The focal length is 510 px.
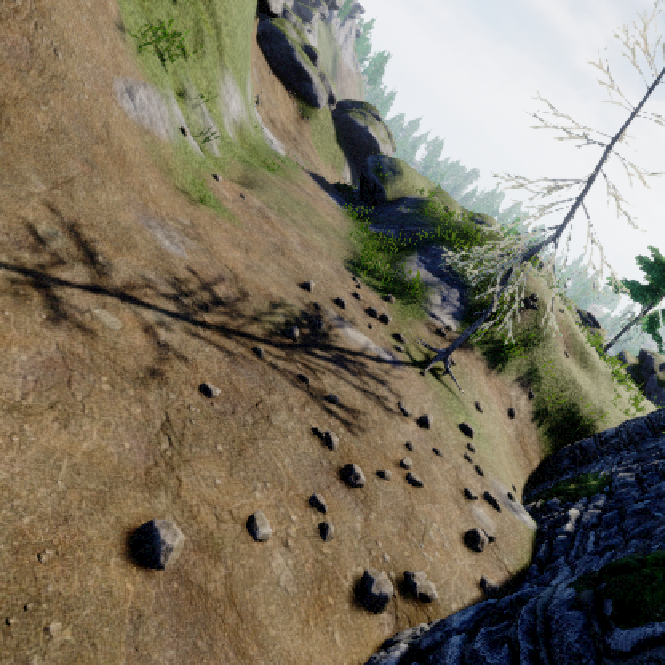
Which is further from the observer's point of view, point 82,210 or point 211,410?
point 82,210

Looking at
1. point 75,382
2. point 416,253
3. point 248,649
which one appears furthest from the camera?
point 416,253

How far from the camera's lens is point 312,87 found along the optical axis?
35.0 meters

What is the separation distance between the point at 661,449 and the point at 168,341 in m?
8.57

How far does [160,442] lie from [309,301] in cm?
537

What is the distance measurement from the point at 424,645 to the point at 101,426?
10.4ft

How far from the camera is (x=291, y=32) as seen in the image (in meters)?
34.5

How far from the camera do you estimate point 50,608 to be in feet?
11.0

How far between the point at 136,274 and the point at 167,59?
883 cm

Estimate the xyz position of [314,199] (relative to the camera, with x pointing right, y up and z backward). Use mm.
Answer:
(-631, 5044, -18762)

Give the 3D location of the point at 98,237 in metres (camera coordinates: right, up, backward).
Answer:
(-2.98, 1.28, -6.92)

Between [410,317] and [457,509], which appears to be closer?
[457,509]

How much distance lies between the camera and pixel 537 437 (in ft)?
44.6

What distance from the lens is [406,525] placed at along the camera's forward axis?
6160mm

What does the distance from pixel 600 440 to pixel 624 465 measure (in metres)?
3.21

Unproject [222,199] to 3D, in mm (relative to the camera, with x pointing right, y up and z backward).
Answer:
(-2424, 3075, -11624)

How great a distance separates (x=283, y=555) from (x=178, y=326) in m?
3.02

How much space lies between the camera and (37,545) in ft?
11.6

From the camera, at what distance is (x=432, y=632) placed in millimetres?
4492

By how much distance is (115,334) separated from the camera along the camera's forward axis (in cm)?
568

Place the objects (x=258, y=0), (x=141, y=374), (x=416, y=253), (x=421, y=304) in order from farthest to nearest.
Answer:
(x=258, y=0) → (x=416, y=253) → (x=421, y=304) → (x=141, y=374)

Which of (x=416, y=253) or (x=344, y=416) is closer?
(x=344, y=416)

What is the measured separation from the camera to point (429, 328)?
42.0 ft
